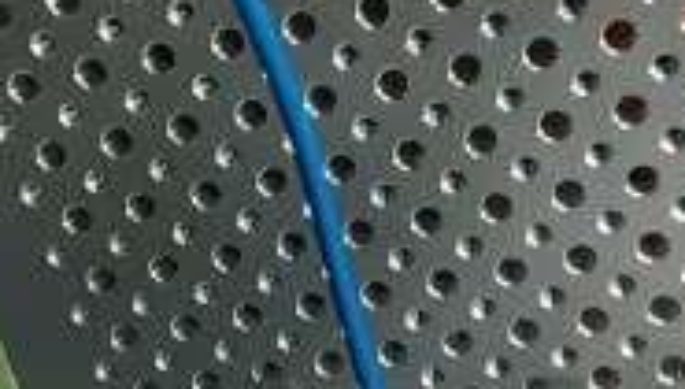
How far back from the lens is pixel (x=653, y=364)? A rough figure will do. Approximately 32 centimetres
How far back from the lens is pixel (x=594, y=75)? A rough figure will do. Approximately 29 centimetres
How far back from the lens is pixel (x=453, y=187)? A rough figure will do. Approximately 31 centimetres
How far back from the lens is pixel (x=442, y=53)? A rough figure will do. Approximately 29 centimetres
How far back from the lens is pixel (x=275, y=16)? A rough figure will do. Approximately 30 centimetres
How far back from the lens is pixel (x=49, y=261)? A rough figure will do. Approximately 34 centimetres
